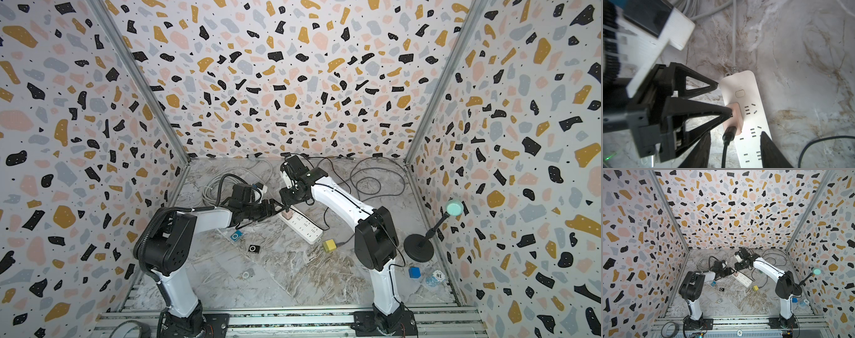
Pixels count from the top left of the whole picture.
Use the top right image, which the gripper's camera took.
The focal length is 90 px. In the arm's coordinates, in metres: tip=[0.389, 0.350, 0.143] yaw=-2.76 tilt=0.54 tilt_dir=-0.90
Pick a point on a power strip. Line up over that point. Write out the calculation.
Power strip: pixel (741, 81)
Where the gripper would land: (744, 110)
Offset right in the image ≈ -0.004 m
Offset up in the image ≈ 0.059 m
Image right, in the arm's axes = (cos(yaw), sin(yaw)) = (cos(-2.76), sin(-2.76)) = (-0.928, -0.372)
Image up, in the arm's axes = (-sin(yaw), cos(yaw)) = (0.372, -0.928)
Move = offset right × image right + offset up × image up = -0.004 × (-0.928, -0.372) + 0.059 × (0.372, -0.928) = (0.026, -0.053) m
Goal = tip + move = (0.389, 0.350) + (0.026, -0.053) = (0.415, 0.297) m
Length of the move = √(0.026² + (-0.053)²) = 0.059 m
Lined up before moving (within 0.02 m)? 0.059 ≥ 0.02, so no
